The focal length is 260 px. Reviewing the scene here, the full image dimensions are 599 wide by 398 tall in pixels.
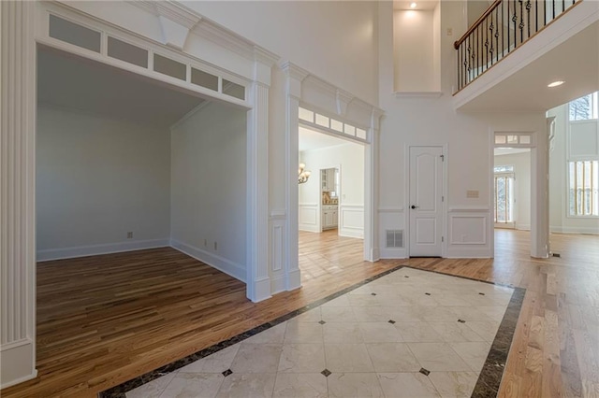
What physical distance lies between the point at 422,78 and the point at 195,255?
600 cm

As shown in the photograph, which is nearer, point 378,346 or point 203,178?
point 378,346

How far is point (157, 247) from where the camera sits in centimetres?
611

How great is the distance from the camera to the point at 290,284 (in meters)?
3.28

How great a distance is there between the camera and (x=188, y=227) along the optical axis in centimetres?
544

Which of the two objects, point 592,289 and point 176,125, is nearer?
point 592,289

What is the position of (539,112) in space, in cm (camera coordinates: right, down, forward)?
(464, -167, 495)

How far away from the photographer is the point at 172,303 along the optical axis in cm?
295

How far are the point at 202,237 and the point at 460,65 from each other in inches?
239

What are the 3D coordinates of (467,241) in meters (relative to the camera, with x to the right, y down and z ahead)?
(3.30, 0.84, 5.04)

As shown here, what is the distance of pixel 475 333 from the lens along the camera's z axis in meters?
2.29

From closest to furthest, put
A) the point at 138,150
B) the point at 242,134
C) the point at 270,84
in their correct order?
the point at 270,84, the point at 242,134, the point at 138,150

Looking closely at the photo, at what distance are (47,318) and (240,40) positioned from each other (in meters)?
3.46

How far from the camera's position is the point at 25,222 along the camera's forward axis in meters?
1.67

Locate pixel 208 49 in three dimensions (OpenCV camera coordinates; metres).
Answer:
(-0.91, -1.49, 2.56)

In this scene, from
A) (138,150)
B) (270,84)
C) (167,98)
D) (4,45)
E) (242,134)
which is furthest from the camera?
(138,150)

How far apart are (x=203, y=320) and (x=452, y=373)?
214 cm

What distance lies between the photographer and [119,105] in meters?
4.83

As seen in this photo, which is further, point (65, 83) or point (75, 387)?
point (65, 83)

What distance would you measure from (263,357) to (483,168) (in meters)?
5.29

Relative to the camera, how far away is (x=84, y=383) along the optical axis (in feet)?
5.54

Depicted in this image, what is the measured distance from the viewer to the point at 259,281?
2.96m

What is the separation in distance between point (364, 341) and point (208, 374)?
1239 mm
